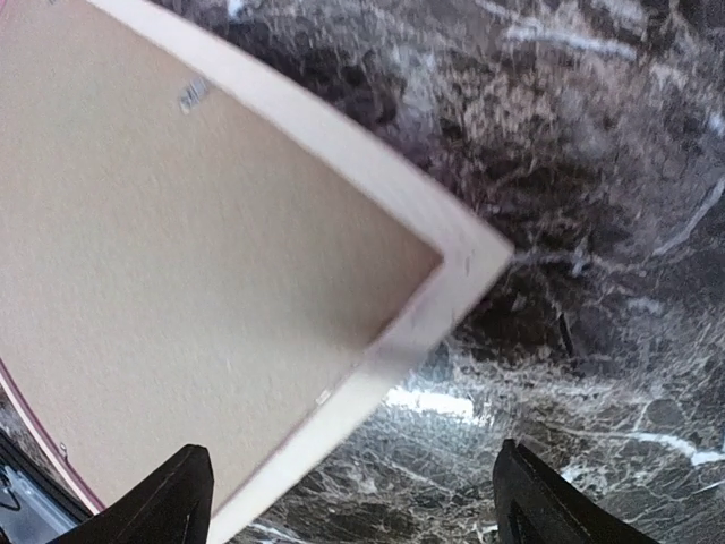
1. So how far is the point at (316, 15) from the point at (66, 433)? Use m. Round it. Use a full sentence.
The 3D distance between the point at (316, 15) and the point at (66, 433) comes to 0.32 metres.
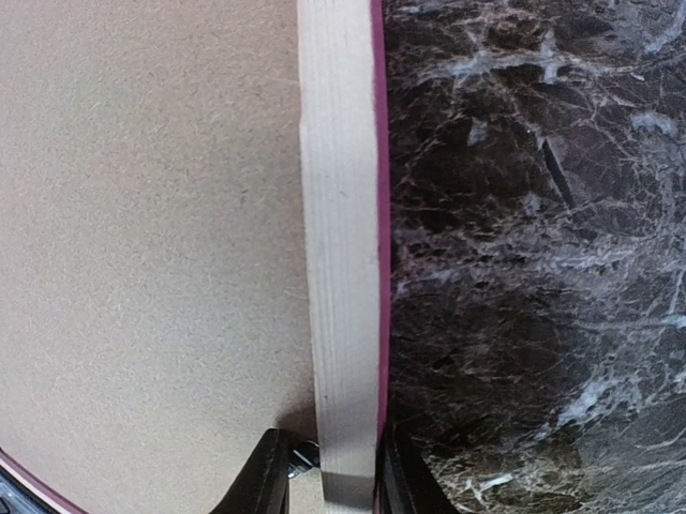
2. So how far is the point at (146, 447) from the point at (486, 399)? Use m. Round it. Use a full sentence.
The 3D distance between the point at (146, 447) and the point at (486, 399) comes to 0.12 metres.
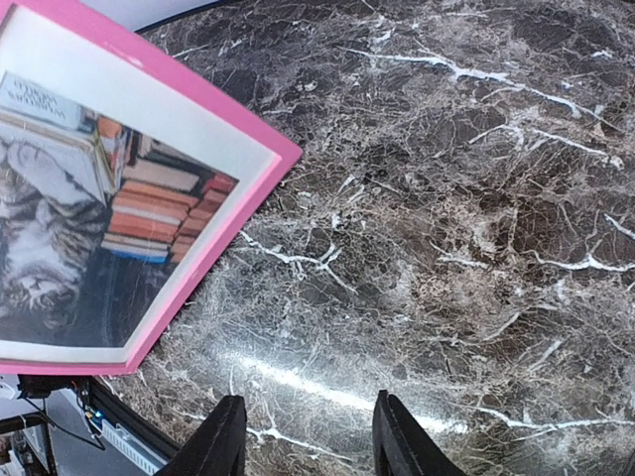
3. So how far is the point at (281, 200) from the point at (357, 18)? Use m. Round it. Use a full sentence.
The 3D distance between the point at (281, 200) and the point at (357, 18) comes to 0.25 metres.
